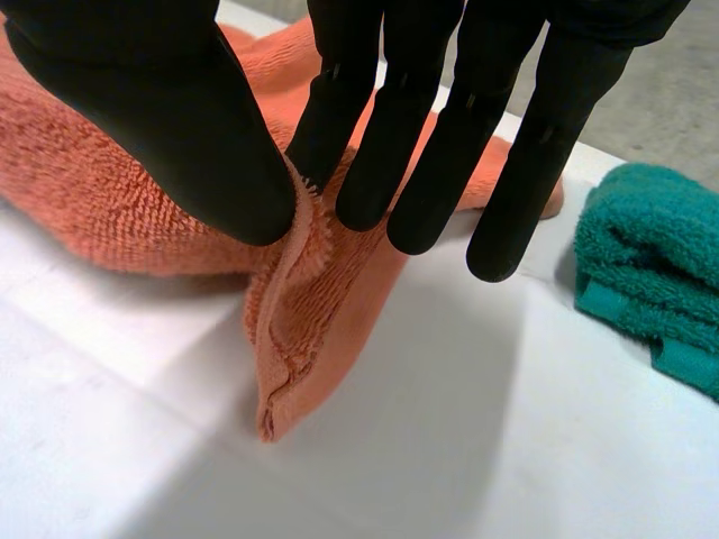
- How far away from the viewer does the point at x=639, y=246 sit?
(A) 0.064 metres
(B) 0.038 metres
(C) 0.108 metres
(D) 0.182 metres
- (D)
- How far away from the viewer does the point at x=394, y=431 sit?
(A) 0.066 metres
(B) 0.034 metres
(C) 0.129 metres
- (C)
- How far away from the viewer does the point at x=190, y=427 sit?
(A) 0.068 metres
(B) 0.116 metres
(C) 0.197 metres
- (B)
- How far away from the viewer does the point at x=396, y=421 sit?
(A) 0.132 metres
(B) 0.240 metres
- (A)
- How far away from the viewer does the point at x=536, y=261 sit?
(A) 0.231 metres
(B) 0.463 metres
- (A)
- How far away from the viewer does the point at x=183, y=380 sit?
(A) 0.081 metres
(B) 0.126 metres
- (B)
